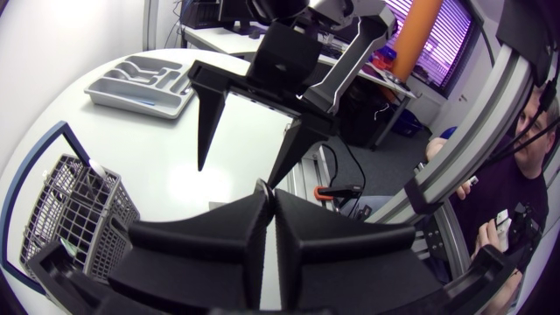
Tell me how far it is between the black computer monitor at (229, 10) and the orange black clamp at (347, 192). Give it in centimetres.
121.8
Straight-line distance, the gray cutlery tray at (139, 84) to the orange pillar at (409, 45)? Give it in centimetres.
235.7
